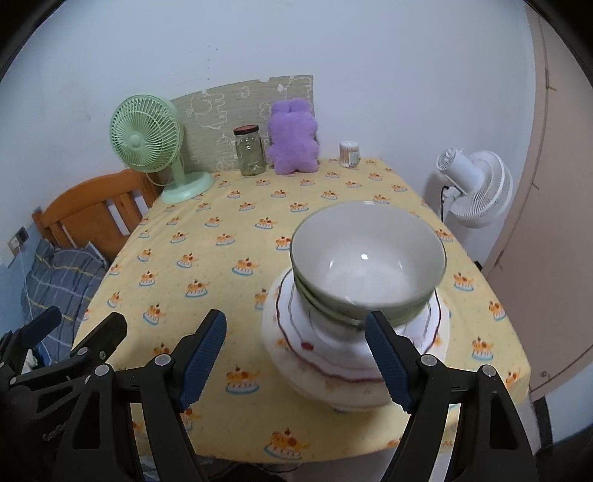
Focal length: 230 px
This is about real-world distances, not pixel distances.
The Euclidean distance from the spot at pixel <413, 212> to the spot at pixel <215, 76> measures 66 cm.
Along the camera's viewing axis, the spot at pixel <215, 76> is 50 cm out.
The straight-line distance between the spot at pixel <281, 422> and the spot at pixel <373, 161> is 73 cm.
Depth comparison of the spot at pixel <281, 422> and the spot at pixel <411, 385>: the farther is the spot at pixel <281, 422>.
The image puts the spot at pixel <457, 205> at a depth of 63 cm.
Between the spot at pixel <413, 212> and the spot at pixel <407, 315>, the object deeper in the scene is the spot at pixel <413, 212>.
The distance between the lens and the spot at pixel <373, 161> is 67 cm.
